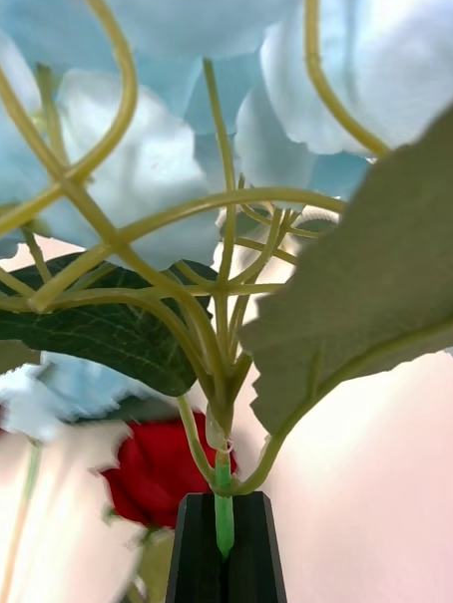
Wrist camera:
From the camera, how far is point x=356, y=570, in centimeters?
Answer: 22.5 centimeters.
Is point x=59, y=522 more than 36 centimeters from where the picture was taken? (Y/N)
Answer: N.
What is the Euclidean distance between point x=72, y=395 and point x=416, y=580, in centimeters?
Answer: 22.4 centimeters.
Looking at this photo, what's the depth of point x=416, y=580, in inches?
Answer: 8.5 inches.
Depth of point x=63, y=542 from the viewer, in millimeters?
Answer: 280 millimeters.
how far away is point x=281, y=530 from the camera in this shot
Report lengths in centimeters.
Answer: 24.4 centimeters.
